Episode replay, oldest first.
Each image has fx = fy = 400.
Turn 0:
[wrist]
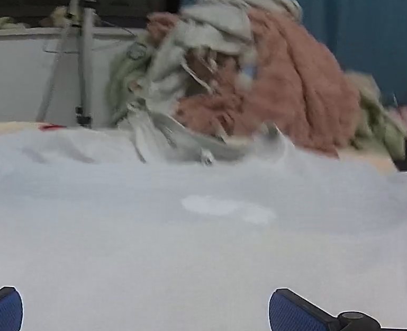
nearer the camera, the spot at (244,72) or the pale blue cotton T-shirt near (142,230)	The pale blue cotton T-shirt near (142,230)
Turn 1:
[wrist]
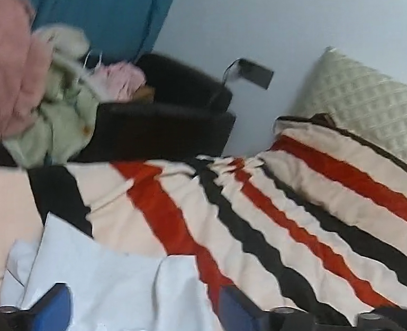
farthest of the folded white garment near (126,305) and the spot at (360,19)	The spot at (360,19)
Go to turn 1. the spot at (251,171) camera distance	1184 mm
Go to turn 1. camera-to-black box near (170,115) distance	1393 mm
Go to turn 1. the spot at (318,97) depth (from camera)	1420 mm
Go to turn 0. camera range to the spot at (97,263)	280 mm
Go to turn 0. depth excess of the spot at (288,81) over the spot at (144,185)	715 mm
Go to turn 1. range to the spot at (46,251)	521 mm
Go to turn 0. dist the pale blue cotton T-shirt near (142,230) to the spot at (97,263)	66 mm
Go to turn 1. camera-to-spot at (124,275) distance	580 mm
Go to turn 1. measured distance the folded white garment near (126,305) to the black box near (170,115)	947 mm
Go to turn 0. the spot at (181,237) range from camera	339 mm
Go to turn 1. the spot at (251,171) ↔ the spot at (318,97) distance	458 mm
